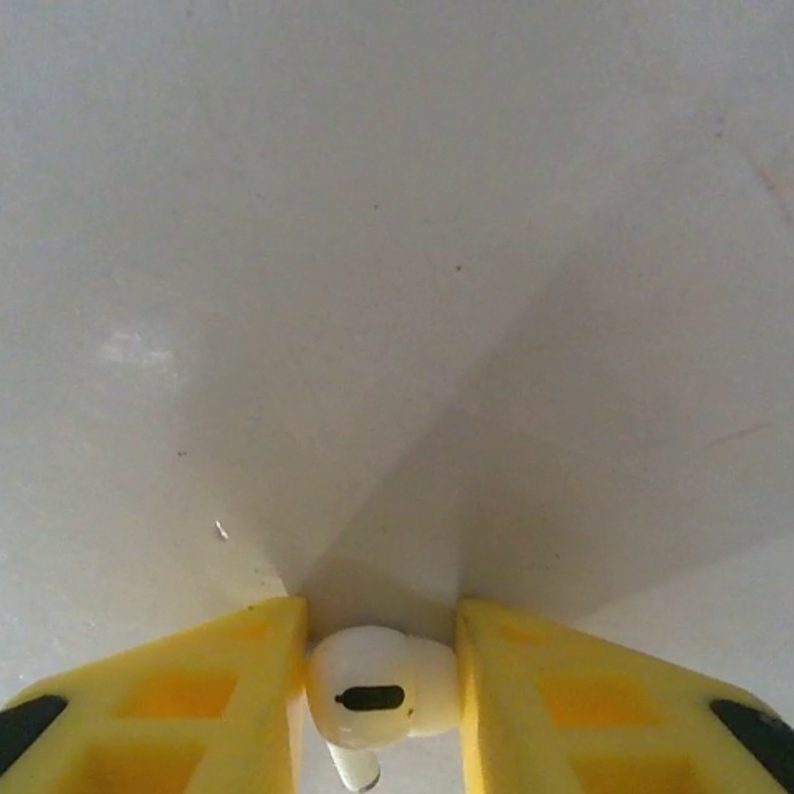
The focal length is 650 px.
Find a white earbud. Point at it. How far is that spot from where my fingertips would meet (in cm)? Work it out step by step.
Where the fingertips would meet: pixel (384, 630), depth ≈ 9.4 cm
White earbud: pixel (376, 692), depth ≈ 8.3 cm
Ahead = object depth − fingertip depth = 8.3 − 9.4 = -1.1 cm
Right of the fingertips ≈ -0.1 cm
Down from the fingertips ≈ 0.4 cm
Distance = √(ahead² + right² + down²) = √((-1.1)² + (-0.1)² + 0.4²) = 1.2 cm
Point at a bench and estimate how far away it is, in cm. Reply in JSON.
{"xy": [348, 248], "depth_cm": 6.6}
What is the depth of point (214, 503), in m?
0.082
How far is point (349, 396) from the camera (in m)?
0.074
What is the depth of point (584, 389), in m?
0.072
